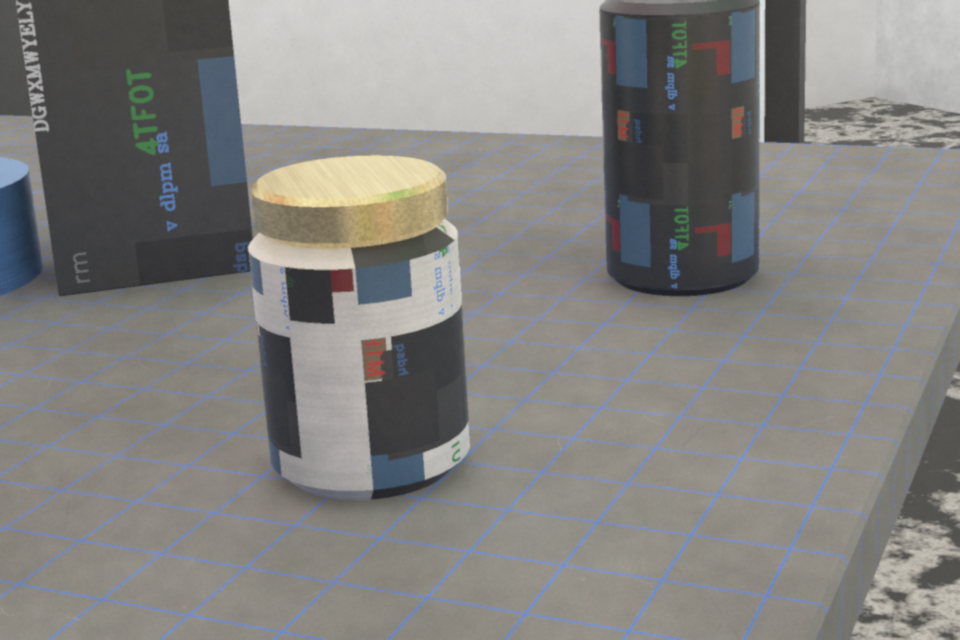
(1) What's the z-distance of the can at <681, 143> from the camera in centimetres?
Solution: 63.4
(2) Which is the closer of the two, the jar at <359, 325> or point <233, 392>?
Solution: jar at <359, 325>
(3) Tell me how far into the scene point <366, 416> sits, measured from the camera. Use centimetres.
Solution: 46.7
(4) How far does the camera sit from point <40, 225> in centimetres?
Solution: 83.4
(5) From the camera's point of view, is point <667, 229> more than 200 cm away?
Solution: no
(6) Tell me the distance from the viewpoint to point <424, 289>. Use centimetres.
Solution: 46.4
